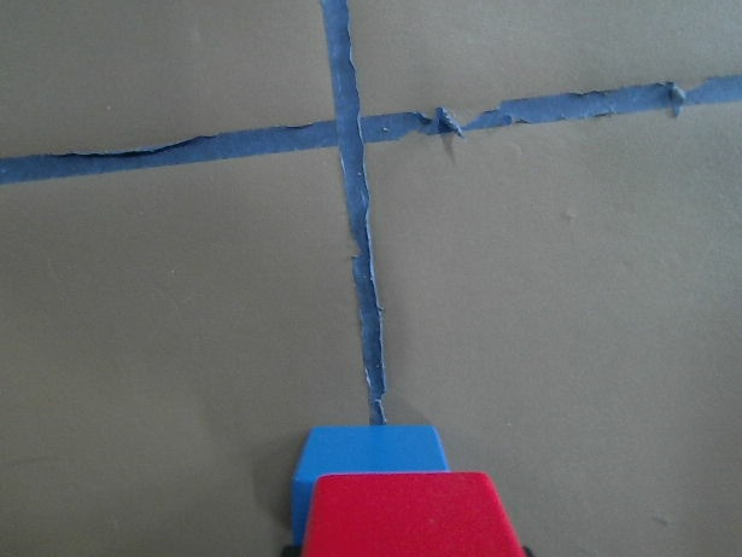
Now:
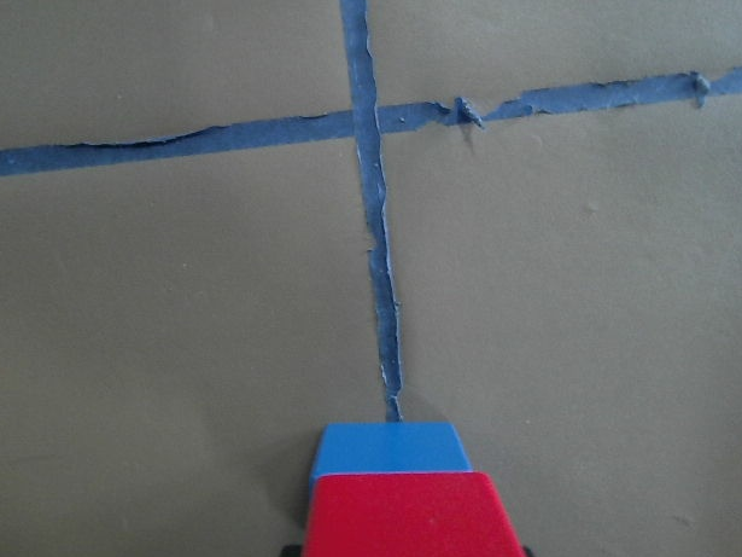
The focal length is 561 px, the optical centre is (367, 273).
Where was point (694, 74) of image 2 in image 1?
[669, 84]
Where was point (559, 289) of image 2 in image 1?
[538, 294]
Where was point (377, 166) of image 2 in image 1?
[360, 174]
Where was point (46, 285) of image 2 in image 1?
[37, 292]
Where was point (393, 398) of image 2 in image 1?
[377, 401]
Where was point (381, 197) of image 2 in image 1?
[365, 205]
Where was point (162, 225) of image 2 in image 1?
[150, 233]
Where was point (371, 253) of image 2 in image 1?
[354, 259]
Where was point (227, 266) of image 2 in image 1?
[214, 273]
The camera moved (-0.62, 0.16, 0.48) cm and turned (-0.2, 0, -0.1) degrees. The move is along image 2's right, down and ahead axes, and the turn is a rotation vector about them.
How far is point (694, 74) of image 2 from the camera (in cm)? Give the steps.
Same point in image 1: (669, 84)
Lens distortion: small
With the camera's turn undone = (669, 84) rotated by (0.2, 0, 0.1) degrees = (670, 82)
Parallax in x = 670 − 694 = -24 px
Pixels from centre = 670 − 367 = 303 px
Depth = (focal length × move right − pixels from centre × move ahead) / parallax = (561 × (-0.62) − 303 × 0.48) / (-24) = (-347.82 − 145.44) / (-24) = -493.26 / (-24) = 20.6 cm
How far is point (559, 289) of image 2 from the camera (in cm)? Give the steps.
Same point in image 1: (538, 294)
Lens distortion: small
With the camera's turn undone = (538, 294) rotated by (0.2, 0, 0.1) degrees = (538, 292)
Parallax in x = 538 − 559 = -21 px
Pixels from centre = 538 − 367 = 171 px
Depth = (focal length × move right − pixels from centre × move ahead) / parallax = (561 × (-0.62) − 171 × 0.48) / (-21) = (-347.82 − 82.08) / (-21) = -429.9 / (-21) = 20.5 cm
